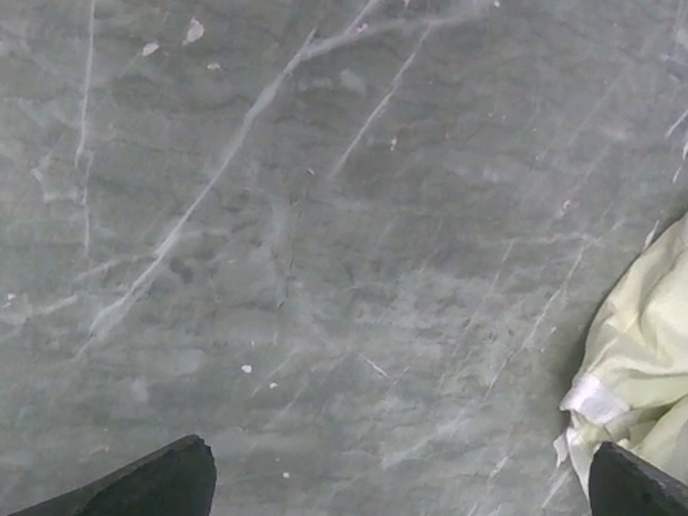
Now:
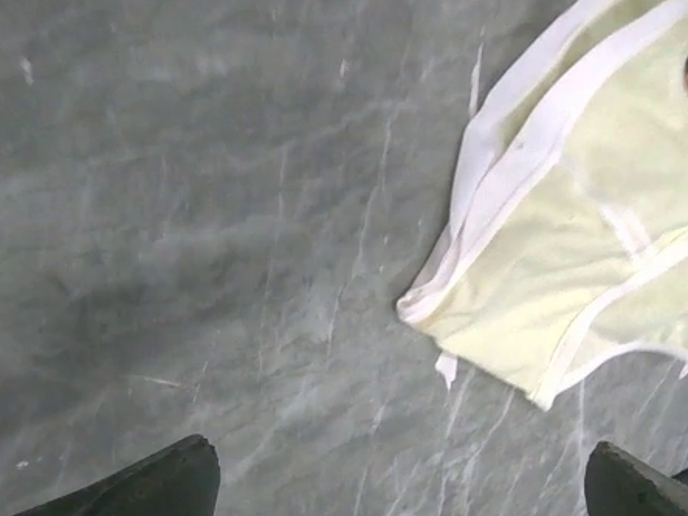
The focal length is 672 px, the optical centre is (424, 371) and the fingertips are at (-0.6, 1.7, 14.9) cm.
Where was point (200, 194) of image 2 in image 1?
[452, 251]
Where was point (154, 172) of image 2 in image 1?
[432, 227]
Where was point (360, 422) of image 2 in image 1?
[486, 462]
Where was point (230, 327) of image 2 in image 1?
[432, 348]
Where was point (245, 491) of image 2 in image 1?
[391, 478]
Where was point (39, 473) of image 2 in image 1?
[278, 396]
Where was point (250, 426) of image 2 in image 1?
[414, 428]
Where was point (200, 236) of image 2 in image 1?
[441, 277]
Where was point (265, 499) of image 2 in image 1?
[400, 492]
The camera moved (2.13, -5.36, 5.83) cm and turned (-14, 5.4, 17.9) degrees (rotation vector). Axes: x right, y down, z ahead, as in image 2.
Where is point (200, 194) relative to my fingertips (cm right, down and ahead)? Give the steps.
Match in image 1: (452, 251)
Lens distortion: small
Without the rotation = (452, 251) rotated by (14, -5.4, -17.9) degrees = (321, 79)
Parallax in x = 321 - 200 = 121 px
Pixels from centre = 321 - 424 = -103 px
Depth = (focal length * move right - pixels from centre * move ahead) / parallax = (672 * 2.13 - (-103) * 5.83) / 121 = (1431.36 - (-600.49)) / 121 = 2031.85 / 121 = 16.8 cm
Right of the camera = (x - centre x) * depth / focal length = (200 - 424) * 16.8 / 672 = -5.6 cm
Down from the camera = (y - centre y) * depth / focal length = (194 - 371) * 16.8 / 672 = -4.4 cm
Offset = (right, down, depth) - fingertips = (-5.6, -4.4, 16.8) - (-0.6, 1.7, 14.9) = (-5.0, -6.1, 1.9) cm
Between the fingers? no
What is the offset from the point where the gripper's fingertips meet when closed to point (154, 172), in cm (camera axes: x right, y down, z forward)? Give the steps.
Match in image 1: (432, 227)
Lens distortion: small
Without the rotation = (432, 227) rotated by (14, -5.4, -17.9) degrees = (291, 58)
Parallax in x = 291 - 154 = 137 px
Pixels from centre = 291 - 424 = -133 px
Depth = (focal length * move right - pixels from centre * move ahead) / parallax = (672 * 2.13 - (-133) * 5.83) / 137 = (1431.36 - (-775.39)) / 137 = 2206.75 / 137 = 16.1 cm
Right of the camera = (x - centre x) * depth / focal length = (154 - 424) * 16.1 / 672 = -6.5 cm
Down from the camera = (y - centre y) * depth / focal length = (172 - 371) * 16.1 / 672 = -4.8 cm
Offset = (right, down, depth) - fingertips = (-6.5, -4.8, 16.1) - (-0.6, 1.7, 14.9) = (-5.9, -6.5, 1.2) cm
Between the fingers? no
